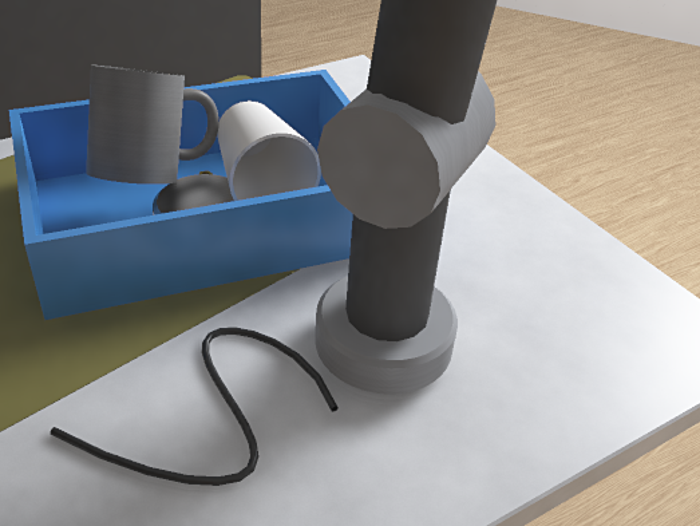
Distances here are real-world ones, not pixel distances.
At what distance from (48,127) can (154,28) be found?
48.6cm

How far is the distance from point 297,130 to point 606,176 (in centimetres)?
185.7

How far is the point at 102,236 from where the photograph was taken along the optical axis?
572mm

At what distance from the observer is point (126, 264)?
596 millimetres

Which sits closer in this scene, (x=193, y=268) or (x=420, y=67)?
(x=420, y=67)

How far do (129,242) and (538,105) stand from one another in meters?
2.412

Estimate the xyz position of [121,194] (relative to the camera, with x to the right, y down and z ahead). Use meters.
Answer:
(-0.213, -0.064, 0.726)

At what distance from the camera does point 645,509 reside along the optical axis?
5.068 ft

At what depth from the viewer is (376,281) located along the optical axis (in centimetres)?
52.6

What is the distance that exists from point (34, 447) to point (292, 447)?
0.559 feet

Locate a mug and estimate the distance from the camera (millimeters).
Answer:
[141,125], 624 millimeters

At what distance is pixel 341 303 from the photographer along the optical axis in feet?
1.921

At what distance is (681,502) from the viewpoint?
1.562m

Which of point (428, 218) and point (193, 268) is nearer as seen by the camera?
point (428, 218)

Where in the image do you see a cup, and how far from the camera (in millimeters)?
(265,158), 717 millimeters

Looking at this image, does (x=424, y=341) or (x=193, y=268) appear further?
(x=193, y=268)

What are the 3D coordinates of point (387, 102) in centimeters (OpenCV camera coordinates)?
(2.1, -8.9, 43.8)

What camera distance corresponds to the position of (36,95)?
1.102 metres

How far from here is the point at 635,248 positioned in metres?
2.184
